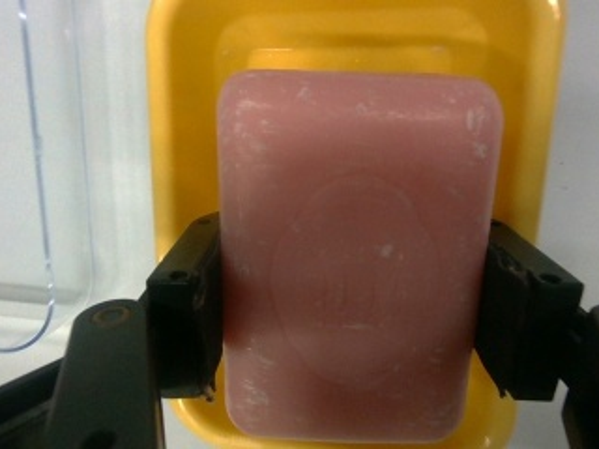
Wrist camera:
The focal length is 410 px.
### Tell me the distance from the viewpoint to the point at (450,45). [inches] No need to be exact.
The depth is 4 in.

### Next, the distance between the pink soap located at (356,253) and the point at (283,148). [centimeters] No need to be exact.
Roughly 2 cm.

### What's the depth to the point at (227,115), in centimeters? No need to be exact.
The camera is 7 cm from the point at (227,115).

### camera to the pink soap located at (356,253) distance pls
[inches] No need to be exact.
Maybe 3 in.

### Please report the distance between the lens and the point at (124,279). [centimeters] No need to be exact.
Close to 15 cm.

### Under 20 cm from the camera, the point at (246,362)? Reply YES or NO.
YES

